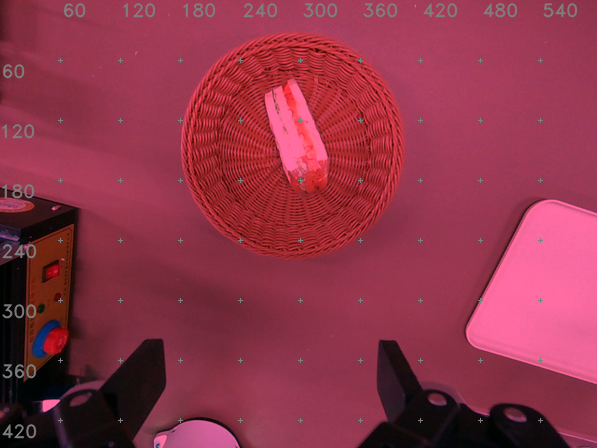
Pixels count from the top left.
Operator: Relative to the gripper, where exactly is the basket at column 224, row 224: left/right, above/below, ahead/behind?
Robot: Left: 93 mm, up: 1 mm, forward: 348 mm
